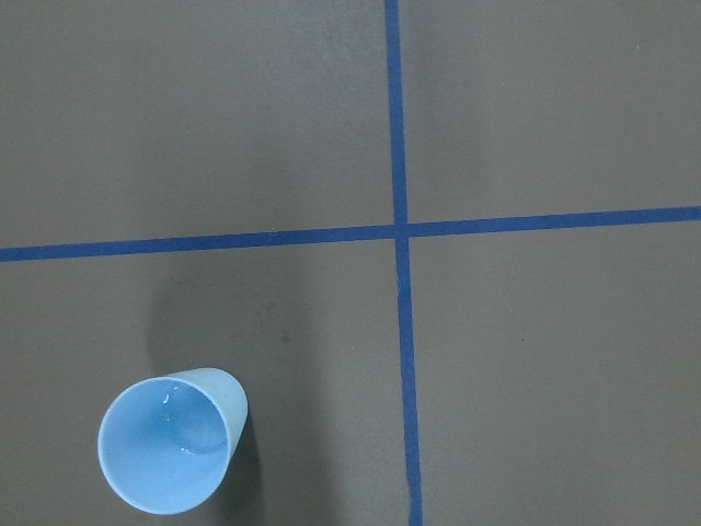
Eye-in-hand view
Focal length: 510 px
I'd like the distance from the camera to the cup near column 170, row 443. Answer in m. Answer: 0.344 meters or so.
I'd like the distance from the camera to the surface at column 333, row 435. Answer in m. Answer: 0.354 meters or so.
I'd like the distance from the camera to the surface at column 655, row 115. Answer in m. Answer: 0.346 meters or so.
